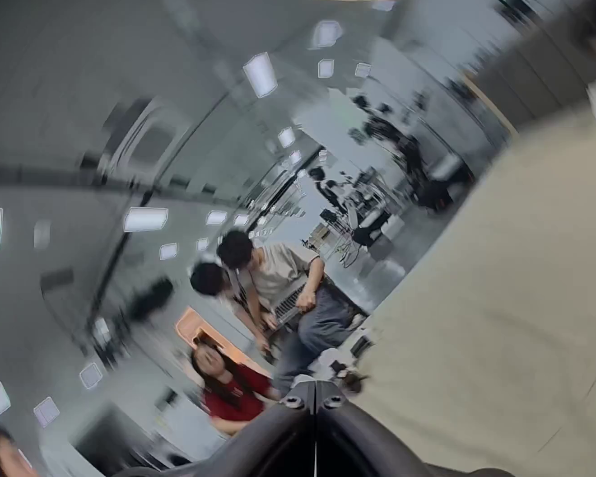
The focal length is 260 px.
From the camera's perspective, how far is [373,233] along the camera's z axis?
12.944 feet

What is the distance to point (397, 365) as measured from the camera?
0.572 metres

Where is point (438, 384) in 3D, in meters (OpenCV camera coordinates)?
(0.277, 0.283, 0.397)

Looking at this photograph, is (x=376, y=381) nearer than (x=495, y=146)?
Yes

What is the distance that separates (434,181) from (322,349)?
6.740 ft

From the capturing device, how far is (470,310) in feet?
1.508

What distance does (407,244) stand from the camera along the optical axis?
2476 mm

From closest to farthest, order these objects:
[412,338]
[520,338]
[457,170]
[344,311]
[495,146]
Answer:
1. [520,338]
2. [412,338]
3. [344,311]
4. [495,146]
5. [457,170]

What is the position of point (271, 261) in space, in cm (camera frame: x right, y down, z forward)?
(-16.1, 13.7, 154.7)

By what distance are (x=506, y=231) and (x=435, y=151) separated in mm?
2377

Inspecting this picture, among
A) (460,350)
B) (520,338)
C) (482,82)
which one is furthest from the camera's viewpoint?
(482,82)

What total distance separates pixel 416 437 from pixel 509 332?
0.856 feet

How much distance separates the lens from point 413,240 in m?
2.400

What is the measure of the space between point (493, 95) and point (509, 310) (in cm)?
101.0

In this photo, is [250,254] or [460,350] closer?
[460,350]

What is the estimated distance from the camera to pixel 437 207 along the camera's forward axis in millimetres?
2351

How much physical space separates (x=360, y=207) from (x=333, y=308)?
313.9cm

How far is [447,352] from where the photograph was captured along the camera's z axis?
43.9 centimetres

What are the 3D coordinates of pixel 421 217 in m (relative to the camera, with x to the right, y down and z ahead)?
(1.341, -0.259, 2.603)

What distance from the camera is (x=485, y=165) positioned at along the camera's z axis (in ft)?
6.215

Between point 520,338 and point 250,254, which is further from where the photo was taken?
point 250,254

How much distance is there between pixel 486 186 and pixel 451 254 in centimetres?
29.5

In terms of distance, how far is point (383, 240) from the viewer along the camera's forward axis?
11.351ft
